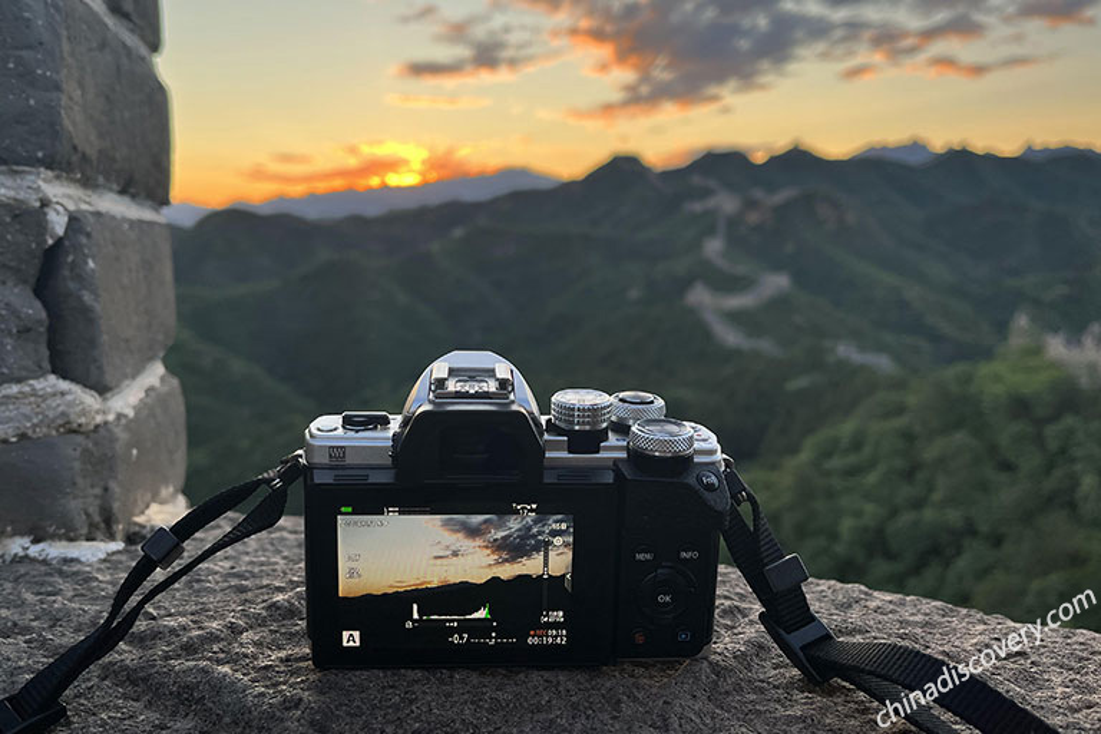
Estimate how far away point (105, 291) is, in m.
0.293
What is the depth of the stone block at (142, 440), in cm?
33.8
